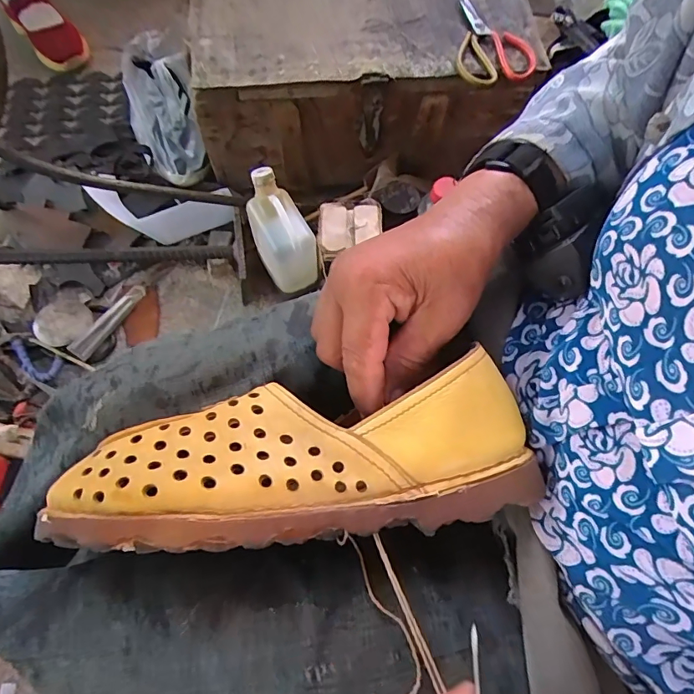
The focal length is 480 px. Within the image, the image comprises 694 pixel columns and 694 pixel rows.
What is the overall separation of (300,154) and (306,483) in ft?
2.046

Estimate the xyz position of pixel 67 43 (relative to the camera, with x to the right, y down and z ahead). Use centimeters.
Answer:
(-56.7, -61.4, 97.2)

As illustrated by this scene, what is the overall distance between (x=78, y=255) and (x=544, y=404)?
0.697 m

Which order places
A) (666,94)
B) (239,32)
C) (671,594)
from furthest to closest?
(239,32) > (666,94) > (671,594)

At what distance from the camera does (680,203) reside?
189 millimetres

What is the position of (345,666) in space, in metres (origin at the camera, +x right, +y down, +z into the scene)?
(-0.001, 0.144, 0.216)

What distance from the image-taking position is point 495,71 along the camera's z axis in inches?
25.36

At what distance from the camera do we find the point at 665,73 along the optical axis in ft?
0.803

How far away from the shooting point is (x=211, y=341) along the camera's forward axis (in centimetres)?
29.0

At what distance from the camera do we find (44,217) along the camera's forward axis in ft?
2.674

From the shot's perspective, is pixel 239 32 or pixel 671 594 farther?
pixel 239 32

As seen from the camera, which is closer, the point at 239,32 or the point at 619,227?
the point at 619,227

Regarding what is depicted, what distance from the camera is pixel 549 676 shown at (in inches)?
8.44

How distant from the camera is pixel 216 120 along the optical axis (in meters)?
0.689

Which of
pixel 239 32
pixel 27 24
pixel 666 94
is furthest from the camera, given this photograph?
pixel 27 24

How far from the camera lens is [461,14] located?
0.687m

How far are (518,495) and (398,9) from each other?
2.354 ft

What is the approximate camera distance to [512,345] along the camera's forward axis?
275 millimetres

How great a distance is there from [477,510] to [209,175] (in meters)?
0.742

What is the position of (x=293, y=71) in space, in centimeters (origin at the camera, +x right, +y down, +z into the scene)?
(-7.1, -36.8, 64.1)

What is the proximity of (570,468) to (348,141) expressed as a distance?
2.114 ft

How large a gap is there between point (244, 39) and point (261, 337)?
1.834 feet
